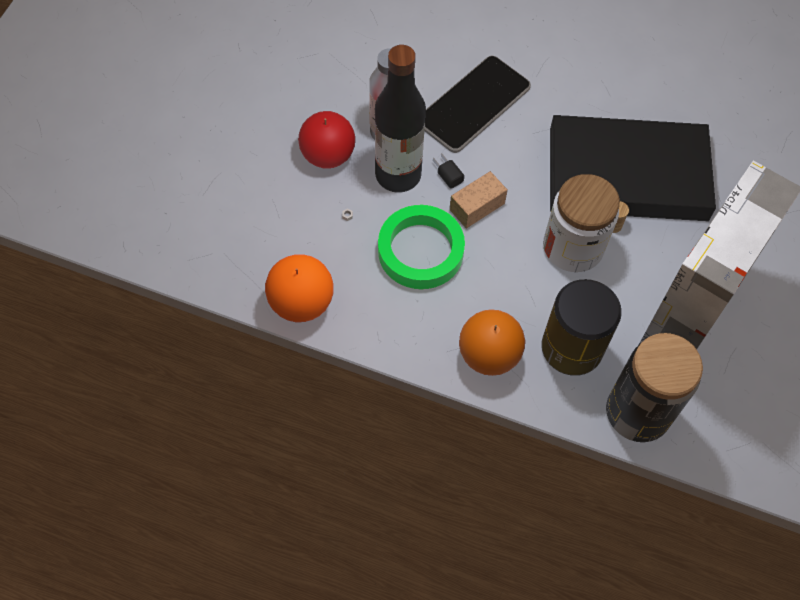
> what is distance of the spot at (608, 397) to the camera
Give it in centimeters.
The spot at (608, 397) sits 120 cm from the camera.
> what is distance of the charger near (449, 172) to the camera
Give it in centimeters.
The charger near (449, 172) sits 132 cm from the camera.
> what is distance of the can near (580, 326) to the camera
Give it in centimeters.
The can near (580, 326) sits 113 cm from the camera.
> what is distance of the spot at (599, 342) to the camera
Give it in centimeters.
The spot at (599, 342) sits 114 cm from the camera.
